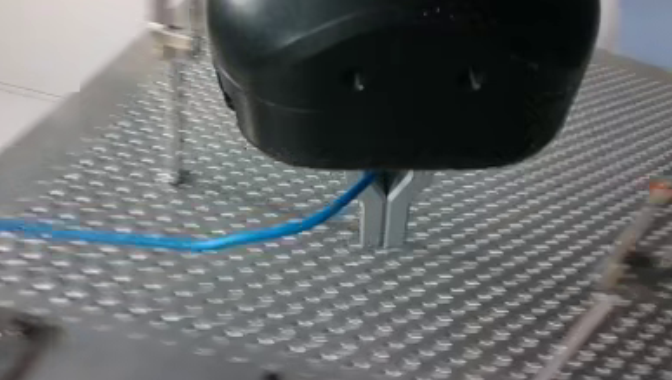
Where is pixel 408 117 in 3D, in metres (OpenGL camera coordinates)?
(0.012, 0.012, -0.086)

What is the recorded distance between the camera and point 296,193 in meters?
0.434

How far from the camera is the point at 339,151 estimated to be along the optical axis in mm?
93

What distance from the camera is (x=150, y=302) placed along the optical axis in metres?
0.327

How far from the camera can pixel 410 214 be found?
1.440ft

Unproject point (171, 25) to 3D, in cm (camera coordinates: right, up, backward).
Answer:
(-10.6, 10.6, -34.3)

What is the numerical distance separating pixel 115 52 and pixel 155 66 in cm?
110.9

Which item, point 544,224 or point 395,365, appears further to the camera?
point 544,224

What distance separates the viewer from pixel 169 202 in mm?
400

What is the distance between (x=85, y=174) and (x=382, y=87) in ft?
1.252

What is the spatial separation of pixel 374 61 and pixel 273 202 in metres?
0.348

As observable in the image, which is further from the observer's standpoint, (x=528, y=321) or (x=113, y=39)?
(x=113, y=39)

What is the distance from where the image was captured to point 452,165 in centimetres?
9.6

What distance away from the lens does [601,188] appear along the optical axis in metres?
0.523

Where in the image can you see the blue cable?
(184, 240)

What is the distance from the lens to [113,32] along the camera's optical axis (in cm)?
149.7

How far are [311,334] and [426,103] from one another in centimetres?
26.8
